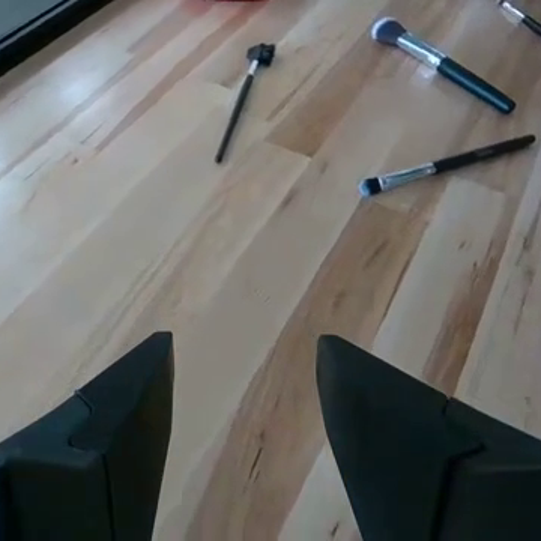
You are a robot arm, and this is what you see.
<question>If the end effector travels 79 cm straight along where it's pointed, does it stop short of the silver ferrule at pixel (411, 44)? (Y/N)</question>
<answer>N</answer>
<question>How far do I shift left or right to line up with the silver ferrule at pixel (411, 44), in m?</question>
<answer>0.158 m to the right or so.</answer>
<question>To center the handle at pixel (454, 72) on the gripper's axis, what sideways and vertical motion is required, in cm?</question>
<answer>It's 18.2 cm to the right and 7.6 cm up in the gripper's frame.</answer>
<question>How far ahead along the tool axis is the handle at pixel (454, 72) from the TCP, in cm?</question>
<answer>About 31.6 cm.</answer>
